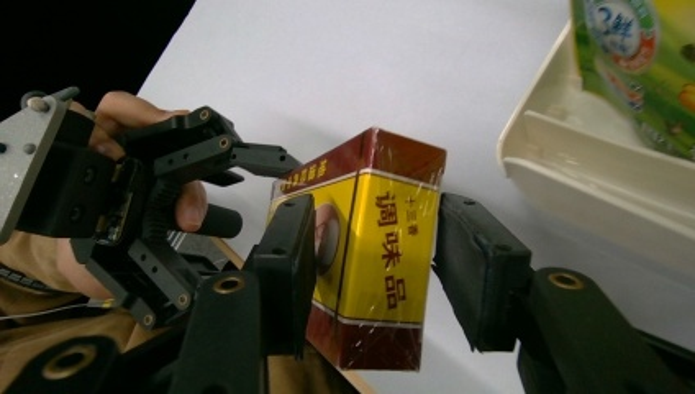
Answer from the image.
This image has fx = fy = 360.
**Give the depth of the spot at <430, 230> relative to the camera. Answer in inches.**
3.8

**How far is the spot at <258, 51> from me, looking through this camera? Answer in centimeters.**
42.3

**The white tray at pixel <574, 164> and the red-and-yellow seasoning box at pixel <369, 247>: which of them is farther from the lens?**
white tray

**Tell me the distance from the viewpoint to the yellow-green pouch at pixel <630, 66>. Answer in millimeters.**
154

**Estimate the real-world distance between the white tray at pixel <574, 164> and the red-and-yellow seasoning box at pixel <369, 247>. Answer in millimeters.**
164

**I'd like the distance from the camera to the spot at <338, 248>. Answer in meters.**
0.091

